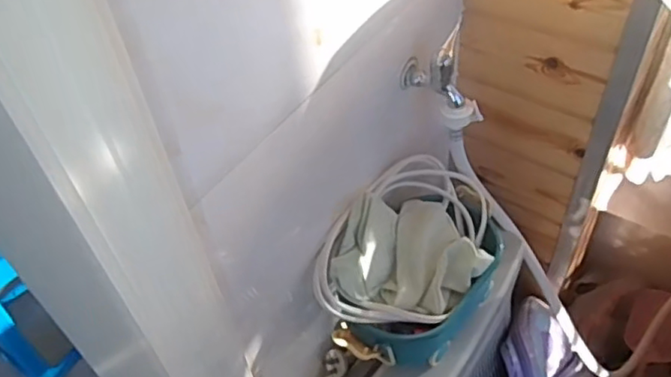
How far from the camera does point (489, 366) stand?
3.143ft

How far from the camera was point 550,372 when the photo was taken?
1044mm

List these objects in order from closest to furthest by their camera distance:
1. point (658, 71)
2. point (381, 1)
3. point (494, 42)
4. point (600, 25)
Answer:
point (381, 1)
point (600, 25)
point (494, 42)
point (658, 71)

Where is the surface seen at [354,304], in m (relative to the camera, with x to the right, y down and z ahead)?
(0.023, 0.141, 0.725)

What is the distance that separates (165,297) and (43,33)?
248 millimetres

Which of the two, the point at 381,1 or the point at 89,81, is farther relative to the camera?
the point at 381,1

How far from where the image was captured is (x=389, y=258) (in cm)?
76.6

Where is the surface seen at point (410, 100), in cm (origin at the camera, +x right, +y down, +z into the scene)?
(10.9, -12.7, 85.5)

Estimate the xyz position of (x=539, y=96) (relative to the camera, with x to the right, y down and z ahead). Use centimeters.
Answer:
(28.4, -12.8, 82.6)

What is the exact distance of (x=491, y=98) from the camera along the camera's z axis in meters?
0.868

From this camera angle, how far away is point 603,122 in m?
0.811

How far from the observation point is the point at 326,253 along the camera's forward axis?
71.9 centimetres

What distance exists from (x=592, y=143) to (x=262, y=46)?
0.559 m

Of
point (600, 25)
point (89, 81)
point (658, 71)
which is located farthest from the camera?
point (658, 71)

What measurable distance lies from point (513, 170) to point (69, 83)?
2.438 feet

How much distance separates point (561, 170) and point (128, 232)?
67.3cm

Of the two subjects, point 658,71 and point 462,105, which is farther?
point 658,71

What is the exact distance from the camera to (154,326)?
0.493 metres

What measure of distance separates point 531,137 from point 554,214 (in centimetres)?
15.3

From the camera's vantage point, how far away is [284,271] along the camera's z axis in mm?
810

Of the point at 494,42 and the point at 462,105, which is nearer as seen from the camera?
the point at 462,105

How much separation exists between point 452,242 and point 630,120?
1.610ft

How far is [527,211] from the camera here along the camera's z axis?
0.982 metres
